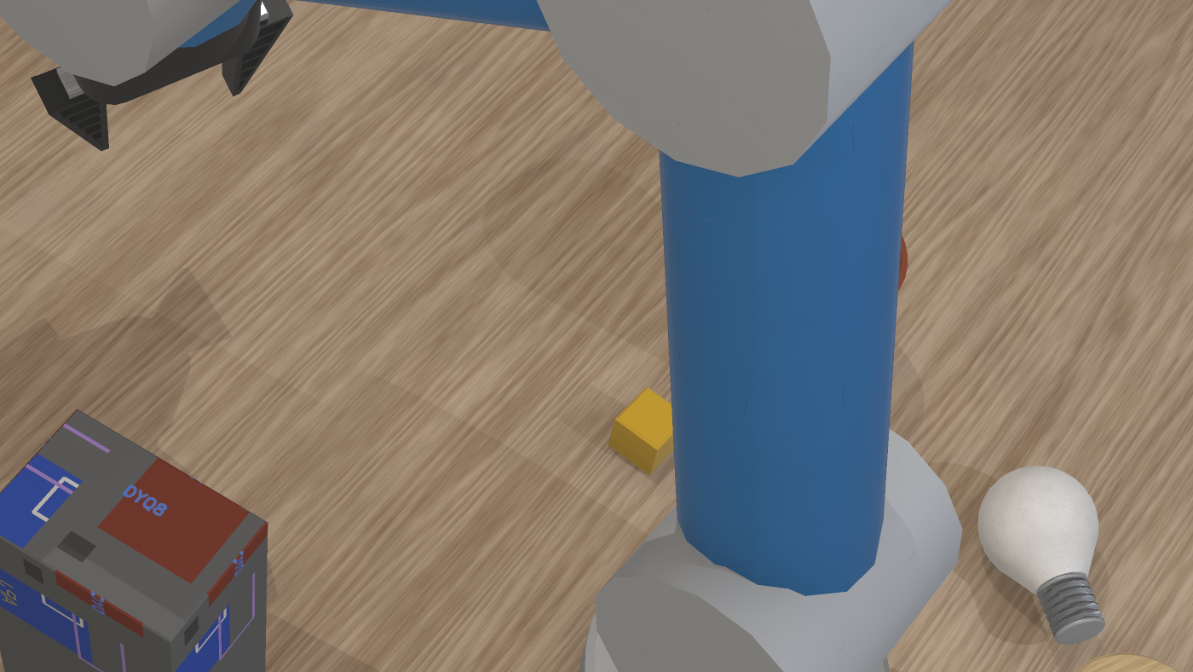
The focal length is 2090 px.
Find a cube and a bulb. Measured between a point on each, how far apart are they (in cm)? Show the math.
Cube: at (644, 431), depth: about 103.1 cm
Bulb: at (1046, 545), depth: about 100.0 cm
Offset across the image: about 19.9 cm
Depth offset = 103.1 - 100.0 = 3.1 cm
Total distance = sqrt(offset across the image^2 + depth offset^2) = sqrt(19.9^2 + 3.1^2) = 20.1 cm
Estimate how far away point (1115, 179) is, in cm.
120.8
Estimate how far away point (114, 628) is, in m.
0.797
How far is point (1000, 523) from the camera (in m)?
1.009
